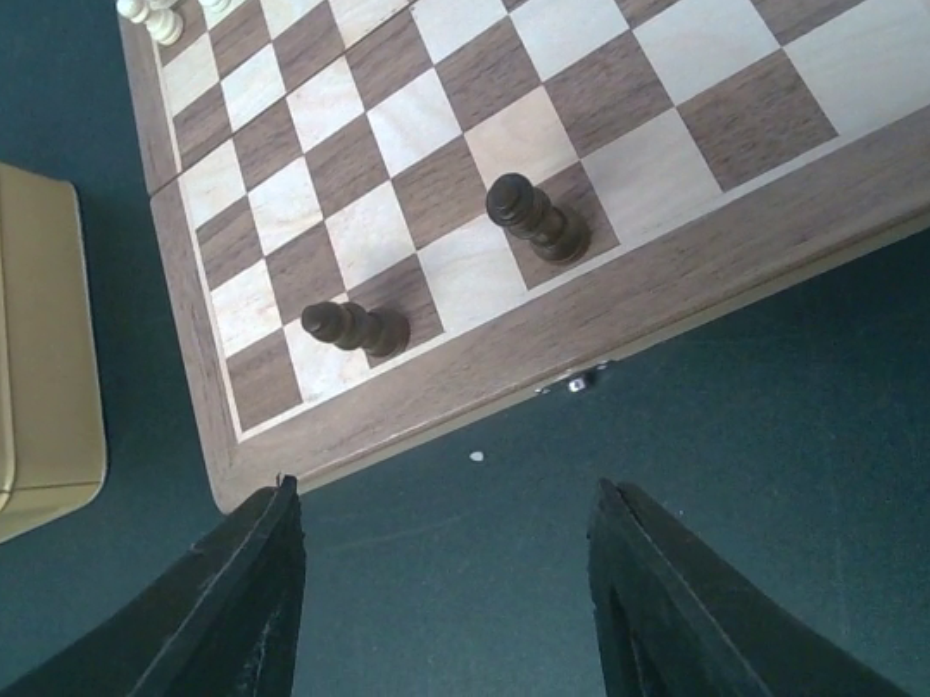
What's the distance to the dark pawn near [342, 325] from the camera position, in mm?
197 mm from the camera.

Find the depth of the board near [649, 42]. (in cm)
Estimated at 20.0 cm.

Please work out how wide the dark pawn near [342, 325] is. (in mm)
About 13 mm across.

